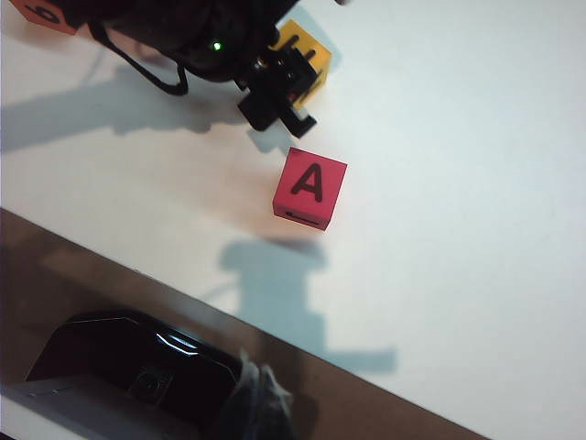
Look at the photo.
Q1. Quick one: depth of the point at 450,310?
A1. It's roughly 38 centimetres from the lens.

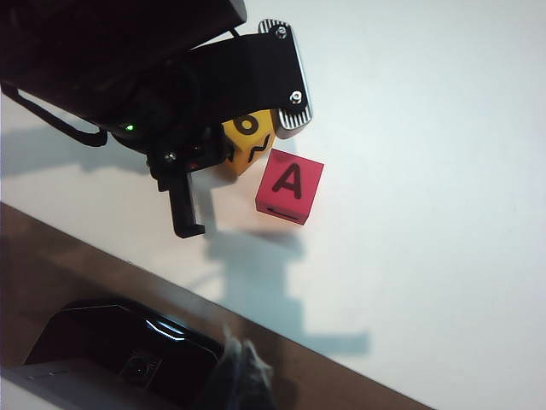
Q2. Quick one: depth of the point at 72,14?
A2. It's roughly 14 centimetres from the lens.

